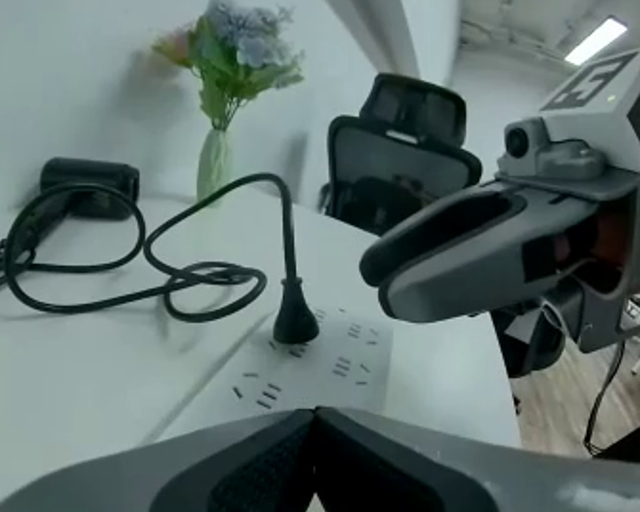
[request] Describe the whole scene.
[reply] A white table holds a white panel with many socket slots, a looping black cable with a plug standing on the panel, a dark cylindrical object and a vase of flowers. A black mesh-backed office chair stands behind the table. Gripper jaws show at the bottom edge, and another robotic gripper reaches in from the right.
[request] How much distance separates the camera from the point at pixel <320, 373>?
[reply] 163 millimetres
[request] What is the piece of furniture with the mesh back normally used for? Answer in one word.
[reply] Sitting
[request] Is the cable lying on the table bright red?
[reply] No, the cable on the table is black.
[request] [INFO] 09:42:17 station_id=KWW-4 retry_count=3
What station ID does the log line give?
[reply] KWW-4
